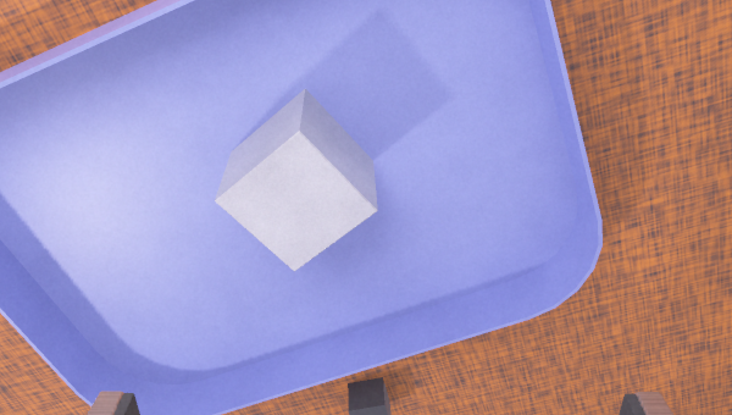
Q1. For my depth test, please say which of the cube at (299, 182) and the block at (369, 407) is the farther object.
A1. The block

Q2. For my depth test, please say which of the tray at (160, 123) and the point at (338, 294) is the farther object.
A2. The point at (338, 294)

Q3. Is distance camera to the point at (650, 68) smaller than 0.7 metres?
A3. Yep

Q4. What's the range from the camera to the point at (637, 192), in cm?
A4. 34.0 centimetres

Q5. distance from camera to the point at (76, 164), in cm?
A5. 31.8 centimetres

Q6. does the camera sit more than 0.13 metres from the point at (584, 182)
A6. Yep

